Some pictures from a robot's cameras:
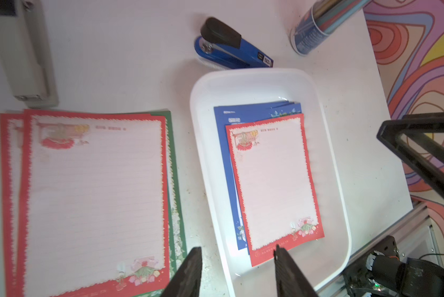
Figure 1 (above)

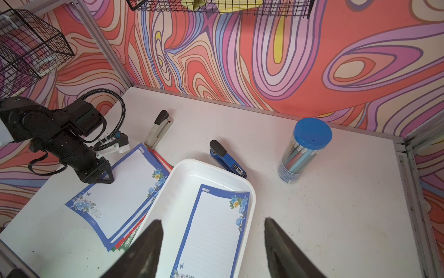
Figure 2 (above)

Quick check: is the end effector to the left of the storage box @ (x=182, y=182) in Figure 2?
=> nope
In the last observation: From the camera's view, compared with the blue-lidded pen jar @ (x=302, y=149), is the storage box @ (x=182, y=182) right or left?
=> left
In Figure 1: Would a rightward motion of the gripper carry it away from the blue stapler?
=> yep
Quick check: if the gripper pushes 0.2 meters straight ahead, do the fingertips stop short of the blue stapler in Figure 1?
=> yep
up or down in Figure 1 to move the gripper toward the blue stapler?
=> up
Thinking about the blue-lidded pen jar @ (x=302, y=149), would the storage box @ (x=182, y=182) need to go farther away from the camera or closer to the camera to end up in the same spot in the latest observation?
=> closer
